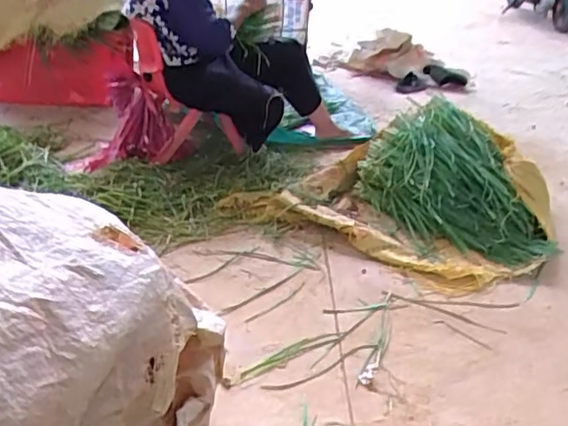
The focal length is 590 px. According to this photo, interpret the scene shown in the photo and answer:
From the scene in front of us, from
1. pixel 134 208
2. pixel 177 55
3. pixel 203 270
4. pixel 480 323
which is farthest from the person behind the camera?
pixel 177 55

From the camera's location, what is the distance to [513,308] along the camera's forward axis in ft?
4.72

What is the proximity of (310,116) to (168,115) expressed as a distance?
647mm

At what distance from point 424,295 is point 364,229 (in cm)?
31.6

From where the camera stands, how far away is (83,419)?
650 mm

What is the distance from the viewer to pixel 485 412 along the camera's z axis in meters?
1.11

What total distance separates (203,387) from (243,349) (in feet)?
1.26

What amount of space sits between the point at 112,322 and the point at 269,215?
1.10m

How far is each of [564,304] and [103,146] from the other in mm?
1690

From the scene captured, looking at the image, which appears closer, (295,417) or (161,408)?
(161,408)

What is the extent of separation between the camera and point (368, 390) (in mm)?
1146

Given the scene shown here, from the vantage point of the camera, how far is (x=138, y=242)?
77.4cm

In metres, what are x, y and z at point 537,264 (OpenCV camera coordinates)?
(0.660, 0.135, 1.549)

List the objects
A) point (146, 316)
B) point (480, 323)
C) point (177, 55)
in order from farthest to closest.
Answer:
point (177, 55) > point (480, 323) > point (146, 316)

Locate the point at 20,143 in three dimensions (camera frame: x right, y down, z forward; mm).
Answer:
(-893, -234, 1984)

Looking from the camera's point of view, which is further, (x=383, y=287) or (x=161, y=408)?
(x=383, y=287)

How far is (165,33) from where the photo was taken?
2.04 metres

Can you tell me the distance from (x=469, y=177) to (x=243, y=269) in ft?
2.44

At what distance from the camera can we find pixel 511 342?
1.32 metres

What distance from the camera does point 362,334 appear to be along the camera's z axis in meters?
1.31

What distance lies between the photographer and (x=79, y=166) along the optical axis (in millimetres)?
2071

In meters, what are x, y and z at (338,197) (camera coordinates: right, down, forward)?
(0.175, -0.049, 1.884)

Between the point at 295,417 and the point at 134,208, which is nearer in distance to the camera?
the point at 295,417
